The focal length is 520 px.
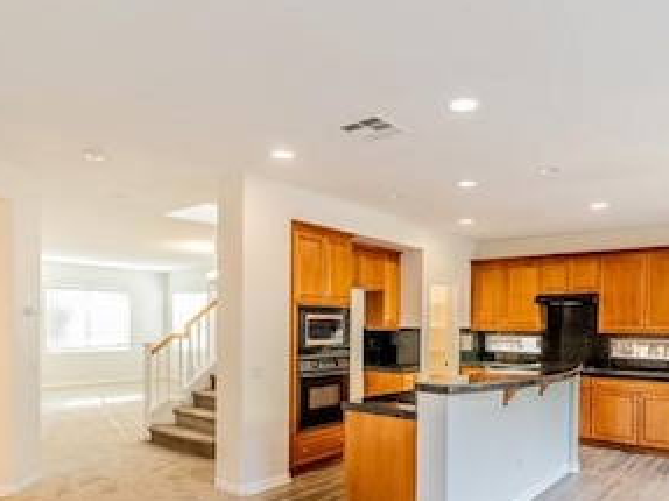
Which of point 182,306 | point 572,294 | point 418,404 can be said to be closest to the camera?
point 418,404

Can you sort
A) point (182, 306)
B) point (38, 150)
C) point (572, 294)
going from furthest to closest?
point (182, 306) > point (572, 294) > point (38, 150)

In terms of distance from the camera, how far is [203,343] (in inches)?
276

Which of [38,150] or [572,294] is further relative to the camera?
[572,294]

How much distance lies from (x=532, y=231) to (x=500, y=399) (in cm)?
390

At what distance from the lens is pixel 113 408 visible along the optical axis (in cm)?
887

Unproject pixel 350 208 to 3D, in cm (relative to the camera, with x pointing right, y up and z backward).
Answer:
(23, 39, -563)

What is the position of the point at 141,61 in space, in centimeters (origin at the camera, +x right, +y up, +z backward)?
(-87, 85, -273)

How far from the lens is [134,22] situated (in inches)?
94.7

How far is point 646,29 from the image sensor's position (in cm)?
215

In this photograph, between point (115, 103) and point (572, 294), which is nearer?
point (115, 103)

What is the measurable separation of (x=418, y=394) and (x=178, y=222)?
4875mm

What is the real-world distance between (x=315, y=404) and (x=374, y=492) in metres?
1.72

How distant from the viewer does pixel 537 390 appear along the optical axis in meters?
4.08

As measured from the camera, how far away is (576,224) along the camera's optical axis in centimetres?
629

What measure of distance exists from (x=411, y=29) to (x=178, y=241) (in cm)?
698

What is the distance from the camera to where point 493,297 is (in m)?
7.32

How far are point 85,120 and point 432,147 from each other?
7.25 feet

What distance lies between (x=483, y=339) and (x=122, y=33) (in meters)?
6.29

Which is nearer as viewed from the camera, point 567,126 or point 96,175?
point 567,126

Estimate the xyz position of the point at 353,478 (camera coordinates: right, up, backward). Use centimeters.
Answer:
(16, -168, -358)

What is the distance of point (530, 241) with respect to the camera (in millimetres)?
7211

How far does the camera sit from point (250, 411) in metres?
4.41
